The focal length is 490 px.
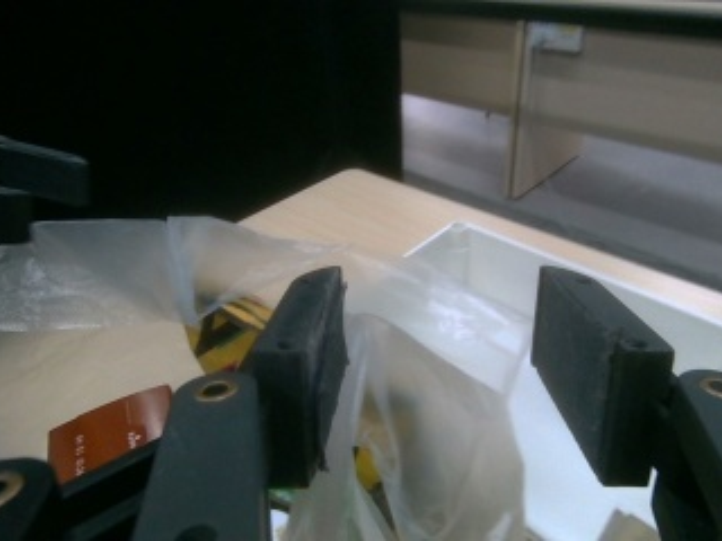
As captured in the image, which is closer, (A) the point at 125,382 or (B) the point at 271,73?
(A) the point at 125,382

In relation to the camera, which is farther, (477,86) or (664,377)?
(477,86)

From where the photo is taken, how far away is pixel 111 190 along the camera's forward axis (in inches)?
46.31

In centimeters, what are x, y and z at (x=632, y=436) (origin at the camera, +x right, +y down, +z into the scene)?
(4.1, 2.5, 7.0)

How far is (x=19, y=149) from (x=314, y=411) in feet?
0.812

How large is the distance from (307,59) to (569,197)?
3.837 feet

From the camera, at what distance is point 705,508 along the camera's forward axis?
0.196ft

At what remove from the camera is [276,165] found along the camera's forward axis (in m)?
1.564

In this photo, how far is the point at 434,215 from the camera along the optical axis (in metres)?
0.688

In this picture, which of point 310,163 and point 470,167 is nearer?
point 310,163

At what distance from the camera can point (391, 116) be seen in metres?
1.592

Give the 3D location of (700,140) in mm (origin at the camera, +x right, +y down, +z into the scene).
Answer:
(1027, -393, 1403)

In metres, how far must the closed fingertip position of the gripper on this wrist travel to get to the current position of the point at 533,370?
0.369

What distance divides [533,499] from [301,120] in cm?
142.1

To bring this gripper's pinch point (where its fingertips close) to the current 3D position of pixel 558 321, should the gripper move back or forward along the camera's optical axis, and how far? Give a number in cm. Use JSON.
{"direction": "back", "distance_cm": 2.3}

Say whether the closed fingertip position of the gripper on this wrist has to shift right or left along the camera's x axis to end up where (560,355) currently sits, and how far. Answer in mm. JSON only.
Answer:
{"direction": "right", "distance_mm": 20}

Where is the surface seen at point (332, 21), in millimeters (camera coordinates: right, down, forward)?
(-83, -753, 1485)

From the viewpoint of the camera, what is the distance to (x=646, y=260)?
1.589 metres

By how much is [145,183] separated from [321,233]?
0.749 m

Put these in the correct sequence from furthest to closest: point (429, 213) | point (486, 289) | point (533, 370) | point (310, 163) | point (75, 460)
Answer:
point (310, 163)
point (429, 213)
point (486, 289)
point (533, 370)
point (75, 460)

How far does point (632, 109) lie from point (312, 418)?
175.1cm

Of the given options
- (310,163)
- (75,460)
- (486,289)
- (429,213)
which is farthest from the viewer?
(310,163)

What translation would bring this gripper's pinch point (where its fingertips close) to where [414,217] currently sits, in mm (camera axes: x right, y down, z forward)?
(59, -82, 578)

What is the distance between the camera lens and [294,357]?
0.071 m

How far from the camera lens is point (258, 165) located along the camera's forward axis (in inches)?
59.50

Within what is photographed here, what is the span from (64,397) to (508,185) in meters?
1.774

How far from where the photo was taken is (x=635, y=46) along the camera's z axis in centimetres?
140.2
